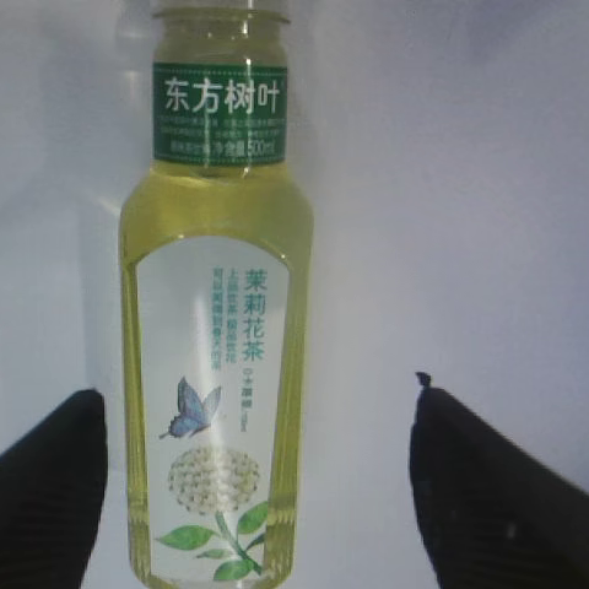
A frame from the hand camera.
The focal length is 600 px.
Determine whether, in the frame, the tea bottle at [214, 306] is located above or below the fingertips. The tea bottle at [214, 306] appears above the fingertips in the frame.
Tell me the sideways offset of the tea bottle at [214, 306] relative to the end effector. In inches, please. Just about 0.5 inches to the left.
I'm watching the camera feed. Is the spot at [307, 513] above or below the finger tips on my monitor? The spot at [307, 513] appears below the finger tips in the picture.
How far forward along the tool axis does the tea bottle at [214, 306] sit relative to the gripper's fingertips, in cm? Close to 5.3 centimetres.
